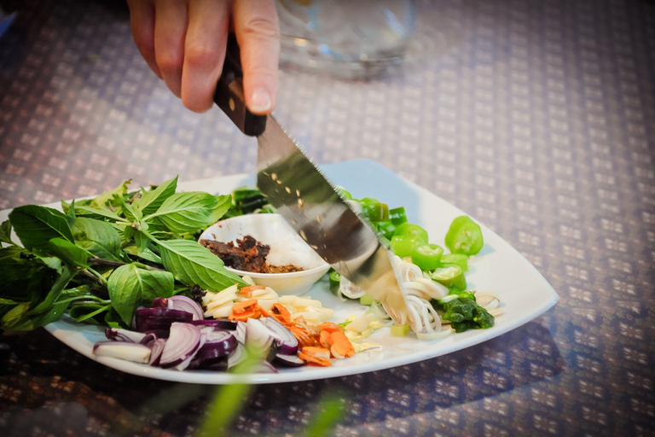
depth at the green leafy vegetable at column 196, row 265 ... 514 mm
the knife at column 311, row 197 distance to camera ... 519 mm
sensor-to-plate rim at column 315, row 373 distance ... 460 mm
depth at the sliced green chili pepper at column 464, row 236 ... 596 mm
distance from camera to the sliced red onion at column 122, row 351 ... 454 mm
